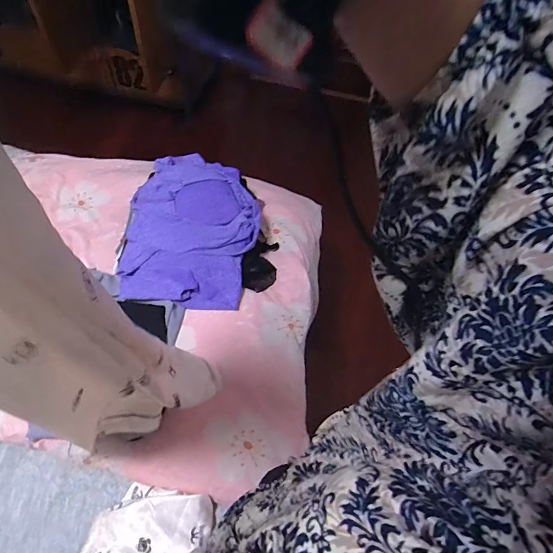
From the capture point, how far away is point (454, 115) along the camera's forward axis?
0.17 meters

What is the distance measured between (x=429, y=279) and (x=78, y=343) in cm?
28.8

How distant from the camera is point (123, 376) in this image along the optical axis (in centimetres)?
41.2

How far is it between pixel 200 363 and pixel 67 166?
2.726 ft

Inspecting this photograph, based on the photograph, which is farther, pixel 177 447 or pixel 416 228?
pixel 177 447

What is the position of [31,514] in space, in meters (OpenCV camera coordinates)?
(-0.484, 0.469, 0.758)

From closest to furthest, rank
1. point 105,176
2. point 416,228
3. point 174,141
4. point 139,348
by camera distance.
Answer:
point 416,228 → point 139,348 → point 105,176 → point 174,141

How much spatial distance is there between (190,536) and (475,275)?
2.424 feet

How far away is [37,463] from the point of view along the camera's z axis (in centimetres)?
80.5

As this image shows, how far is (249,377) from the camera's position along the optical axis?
2.778 feet

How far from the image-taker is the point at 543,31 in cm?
15.4

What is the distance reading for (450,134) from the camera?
0.18 metres

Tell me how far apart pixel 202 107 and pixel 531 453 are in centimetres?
233.0

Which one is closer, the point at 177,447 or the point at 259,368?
the point at 177,447

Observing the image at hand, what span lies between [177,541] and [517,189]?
0.81 meters

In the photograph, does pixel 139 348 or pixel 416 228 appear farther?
pixel 139 348

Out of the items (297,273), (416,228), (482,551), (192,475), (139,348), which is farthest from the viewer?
(297,273)

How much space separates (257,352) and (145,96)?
207.2 cm

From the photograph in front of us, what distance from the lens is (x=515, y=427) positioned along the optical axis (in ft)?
0.71

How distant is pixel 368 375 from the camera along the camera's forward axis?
4.530 feet

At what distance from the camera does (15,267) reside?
0.24 meters

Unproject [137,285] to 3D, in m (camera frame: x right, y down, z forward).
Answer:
(-0.303, 0.020, 0.836)

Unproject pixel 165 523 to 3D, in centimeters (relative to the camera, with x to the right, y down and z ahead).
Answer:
(-21.0, 46.7, 72.5)
